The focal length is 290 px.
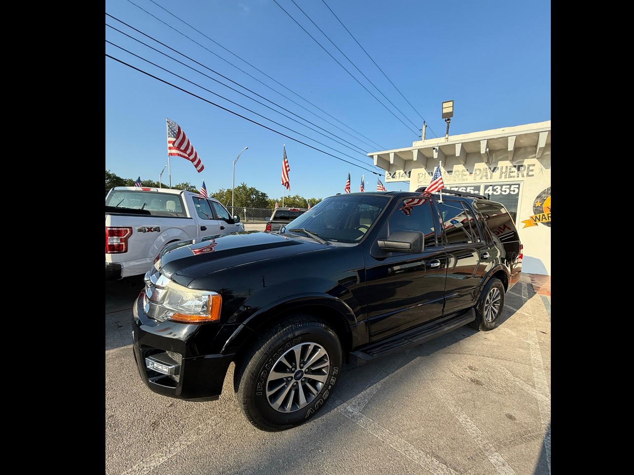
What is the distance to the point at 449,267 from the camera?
342cm

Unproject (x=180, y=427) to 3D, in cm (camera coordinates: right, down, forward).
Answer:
(-107, 150, 232)

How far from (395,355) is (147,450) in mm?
2578

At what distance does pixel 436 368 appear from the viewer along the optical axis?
3.20m

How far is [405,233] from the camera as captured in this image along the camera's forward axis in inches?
101

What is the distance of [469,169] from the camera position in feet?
35.9

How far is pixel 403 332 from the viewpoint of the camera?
301 centimetres

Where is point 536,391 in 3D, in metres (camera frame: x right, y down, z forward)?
(2.20, 1.54, 2.81)

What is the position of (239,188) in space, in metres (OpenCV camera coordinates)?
(-12.57, -8.05, 48.63)

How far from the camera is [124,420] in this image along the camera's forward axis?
2393mm

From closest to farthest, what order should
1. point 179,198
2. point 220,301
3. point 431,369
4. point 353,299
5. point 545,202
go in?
point 220,301 → point 353,299 → point 431,369 → point 179,198 → point 545,202

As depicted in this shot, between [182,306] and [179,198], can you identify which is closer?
[182,306]

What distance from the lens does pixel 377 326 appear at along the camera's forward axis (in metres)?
2.75

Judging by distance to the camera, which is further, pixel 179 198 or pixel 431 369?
pixel 179 198

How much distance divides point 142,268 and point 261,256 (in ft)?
12.6

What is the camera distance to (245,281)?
214 centimetres

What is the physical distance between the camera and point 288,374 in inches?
89.2

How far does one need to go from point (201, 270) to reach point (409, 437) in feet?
6.64

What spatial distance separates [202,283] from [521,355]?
3901 millimetres

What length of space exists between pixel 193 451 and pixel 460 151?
11.4 m

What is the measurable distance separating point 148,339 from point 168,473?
2.86 feet

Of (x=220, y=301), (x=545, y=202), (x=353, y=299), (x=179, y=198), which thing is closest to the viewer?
(x=220, y=301)

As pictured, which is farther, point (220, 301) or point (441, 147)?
point (441, 147)
